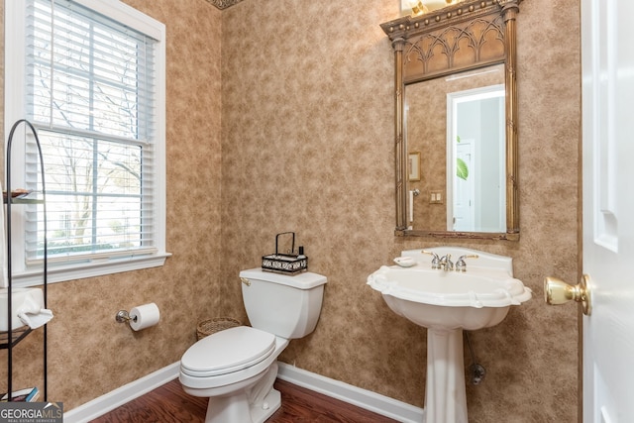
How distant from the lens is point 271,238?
2270mm

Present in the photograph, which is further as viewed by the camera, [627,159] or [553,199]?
[553,199]

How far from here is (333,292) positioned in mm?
2021

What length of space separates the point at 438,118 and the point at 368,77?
480 mm

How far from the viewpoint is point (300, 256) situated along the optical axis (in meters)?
2.08

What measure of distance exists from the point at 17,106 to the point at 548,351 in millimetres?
2636

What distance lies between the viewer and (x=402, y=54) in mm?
1757

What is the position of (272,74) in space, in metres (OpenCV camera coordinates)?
(-0.30, -0.94, 2.25)

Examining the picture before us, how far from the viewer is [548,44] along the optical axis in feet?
4.69

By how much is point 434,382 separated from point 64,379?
1.83 m

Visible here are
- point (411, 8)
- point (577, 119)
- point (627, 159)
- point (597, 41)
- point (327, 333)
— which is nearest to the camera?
point (627, 159)

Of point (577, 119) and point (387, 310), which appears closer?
point (577, 119)

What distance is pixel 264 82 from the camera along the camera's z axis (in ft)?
7.53

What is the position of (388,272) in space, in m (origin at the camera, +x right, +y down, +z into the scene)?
(0.34, 0.29, 1.54)

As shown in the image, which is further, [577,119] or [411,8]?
[411,8]

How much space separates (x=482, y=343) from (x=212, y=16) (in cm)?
277

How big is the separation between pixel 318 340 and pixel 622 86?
1.98 m

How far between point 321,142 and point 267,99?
0.56 meters

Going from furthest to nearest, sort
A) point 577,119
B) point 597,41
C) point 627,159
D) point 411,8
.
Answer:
point 411,8, point 577,119, point 597,41, point 627,159

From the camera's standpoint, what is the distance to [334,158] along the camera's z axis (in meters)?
2.00

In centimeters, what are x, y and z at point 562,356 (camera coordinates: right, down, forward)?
(106, 62, 142)

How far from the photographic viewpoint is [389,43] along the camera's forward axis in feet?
5.97

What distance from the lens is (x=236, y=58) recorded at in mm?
2457
